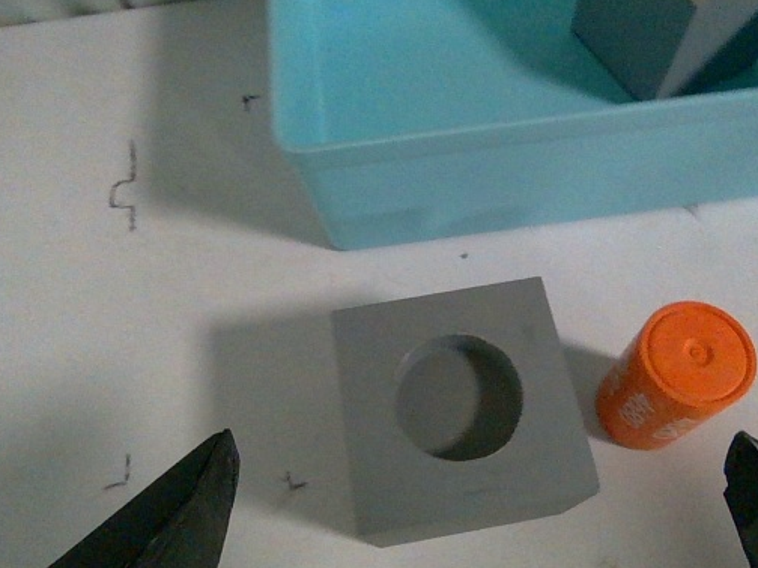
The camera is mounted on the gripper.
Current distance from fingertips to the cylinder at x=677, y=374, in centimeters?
It's 16.0 centimeters.

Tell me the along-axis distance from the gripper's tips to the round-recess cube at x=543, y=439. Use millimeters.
About 93 millimeters, forward only.

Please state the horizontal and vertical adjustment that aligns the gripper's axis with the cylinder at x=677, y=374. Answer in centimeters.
The alignment correction needed for the cylinder at x=677, y=374 in the tool frame is 9.3 centimeters right and 6.7 centimeters down.

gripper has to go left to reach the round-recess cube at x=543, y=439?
no

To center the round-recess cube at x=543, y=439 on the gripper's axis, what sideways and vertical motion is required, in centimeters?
It's 3.9 centimeters right and 8.4 centimeters down in the gripper's frame.

